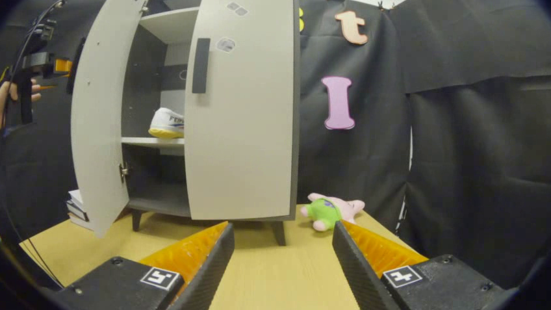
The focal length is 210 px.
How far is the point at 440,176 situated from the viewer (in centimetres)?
81.7

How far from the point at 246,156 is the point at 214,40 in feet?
1.037

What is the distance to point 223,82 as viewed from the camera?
42.0 centimetres

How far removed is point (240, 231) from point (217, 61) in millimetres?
554

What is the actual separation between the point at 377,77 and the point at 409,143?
1.537 feet

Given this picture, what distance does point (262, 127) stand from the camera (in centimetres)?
47.9

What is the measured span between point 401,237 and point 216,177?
126.8cm

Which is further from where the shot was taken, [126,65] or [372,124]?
[372,124]

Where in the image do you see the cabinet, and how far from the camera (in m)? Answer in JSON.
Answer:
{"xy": [224, 101], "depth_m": 0.432}

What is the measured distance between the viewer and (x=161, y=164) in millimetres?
755

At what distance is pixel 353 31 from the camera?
3.041ft

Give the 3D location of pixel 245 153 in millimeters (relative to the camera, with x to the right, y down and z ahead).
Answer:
(-69, -5, 476)

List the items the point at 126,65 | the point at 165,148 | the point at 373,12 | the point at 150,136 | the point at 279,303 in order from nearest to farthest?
the point at 279,303
the point at 126,65
the point at 150,136
the point at 165,148
the point at 373,12

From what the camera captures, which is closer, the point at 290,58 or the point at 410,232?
the point at 290,58

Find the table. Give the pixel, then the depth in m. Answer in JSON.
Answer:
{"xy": [263, 289], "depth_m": 0.362}

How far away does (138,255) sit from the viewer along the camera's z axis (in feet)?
1.327

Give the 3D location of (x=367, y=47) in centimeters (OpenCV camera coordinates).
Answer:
(51.3, -67.4, 93.2)

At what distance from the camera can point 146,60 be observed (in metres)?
0.556

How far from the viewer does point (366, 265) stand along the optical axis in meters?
0.086
